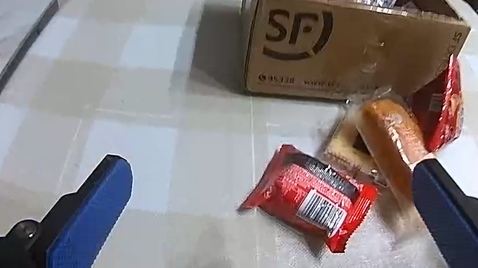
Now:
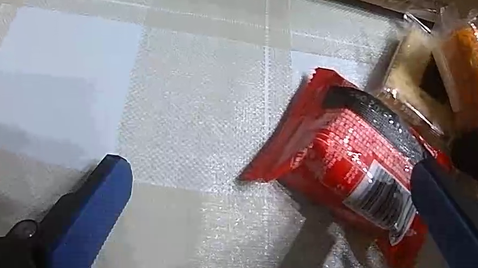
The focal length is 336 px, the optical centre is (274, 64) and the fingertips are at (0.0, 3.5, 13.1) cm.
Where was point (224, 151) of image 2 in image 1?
[230, 195]
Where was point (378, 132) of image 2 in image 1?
[314, 175]
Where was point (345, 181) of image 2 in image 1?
[294, 202]
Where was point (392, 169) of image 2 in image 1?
[324, 194]
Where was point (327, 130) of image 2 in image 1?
[282, 176]
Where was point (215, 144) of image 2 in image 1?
[225, 192]
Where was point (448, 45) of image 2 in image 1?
[363, 116]
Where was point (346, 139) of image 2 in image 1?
[293, 179]
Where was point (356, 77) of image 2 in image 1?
[309, 146]
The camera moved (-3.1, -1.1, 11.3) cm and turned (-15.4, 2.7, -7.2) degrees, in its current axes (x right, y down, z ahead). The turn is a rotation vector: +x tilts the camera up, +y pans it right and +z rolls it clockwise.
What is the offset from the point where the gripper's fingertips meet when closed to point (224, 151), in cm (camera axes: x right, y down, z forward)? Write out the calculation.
Match in image 1: (230, 195)
Lens distortion: too large to triangulate
Estimated depth ≈ 14.0 cm
Right of the camera ≈ -2.1 cm
Down from the camera ≈ 3.8 cm
From the fingertips = (right, down, depth) − fingertips = (-2.1, 3.8, 14.0) − (0.0, 3.5, 13.1) = (-2.1, 0.3, 0.9) cm
Between the fingers? maybe
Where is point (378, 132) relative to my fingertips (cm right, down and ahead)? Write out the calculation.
Match in image 1: (314, 175)
Lens distortion: small
With the camera's turn undone = (314, 175) rotated by (15.4, -2.7, 7.2) degrees = (288, 84)
Shift in x = 288 − 378 = -90 px
Pixels from centre = 288 − 274 = 14 px
Depth = (focal length × move right − pixels from centre × move ahead) / shift = (336 × (-3.1) − 14 × 11.3) / (-90) = (-1041.6 − 158.2) / (-90) = -1199.8 / (-90) = 13.3 cm
Right of the camera ≈ 4.4 cm
Down from the camera ≈ 2.8 cm
From the fingertips = (right, down, depth) − fingertips = (4.4, 2.8, 13.3) − (0.0, 3.5, 13.1) = (4.4, -0.7, 0.2) cm
Between the fingers? maybe
